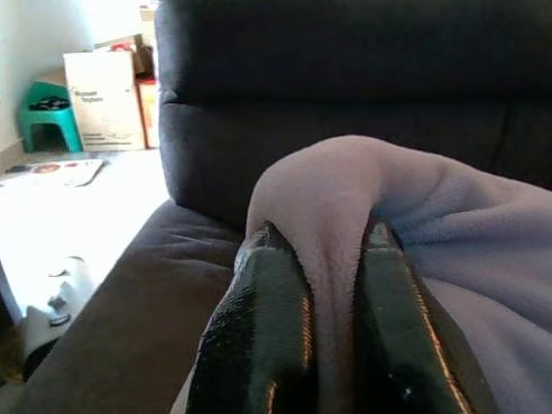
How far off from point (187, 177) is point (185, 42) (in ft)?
0.718

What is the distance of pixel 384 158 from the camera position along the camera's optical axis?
0.340ft

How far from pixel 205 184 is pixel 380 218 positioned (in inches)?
26.08

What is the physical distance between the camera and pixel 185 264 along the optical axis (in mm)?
626

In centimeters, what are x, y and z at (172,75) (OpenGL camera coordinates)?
(-17.2, 21.8, -74.9)

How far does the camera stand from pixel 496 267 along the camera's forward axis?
0.105 metres

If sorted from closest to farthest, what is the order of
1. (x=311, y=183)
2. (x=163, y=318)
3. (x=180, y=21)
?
(x=311, y=183) → (x=163, y=318) → (x=180, y=21)

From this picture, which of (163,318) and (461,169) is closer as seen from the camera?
(461,169)

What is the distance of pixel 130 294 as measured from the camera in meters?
0.553

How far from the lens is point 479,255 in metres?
0.107

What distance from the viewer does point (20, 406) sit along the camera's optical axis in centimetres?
41.1

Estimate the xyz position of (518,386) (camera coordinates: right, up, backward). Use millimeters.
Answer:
(44, -33, -80)

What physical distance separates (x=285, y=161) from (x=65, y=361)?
1.470ft

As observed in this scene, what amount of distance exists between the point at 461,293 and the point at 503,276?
0.010m

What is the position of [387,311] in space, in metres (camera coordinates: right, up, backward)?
(0.015, -0.014, -0.062)

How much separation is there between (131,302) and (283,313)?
0.517 meters

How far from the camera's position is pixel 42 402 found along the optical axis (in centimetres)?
40.8

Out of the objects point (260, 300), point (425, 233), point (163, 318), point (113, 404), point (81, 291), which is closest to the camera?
point (260, 300)

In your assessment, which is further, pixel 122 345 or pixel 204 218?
pixel 204 218

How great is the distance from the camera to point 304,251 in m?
0.073

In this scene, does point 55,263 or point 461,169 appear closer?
point 461,169

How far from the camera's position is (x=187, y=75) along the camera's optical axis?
736 mm

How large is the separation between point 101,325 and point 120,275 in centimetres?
11.1
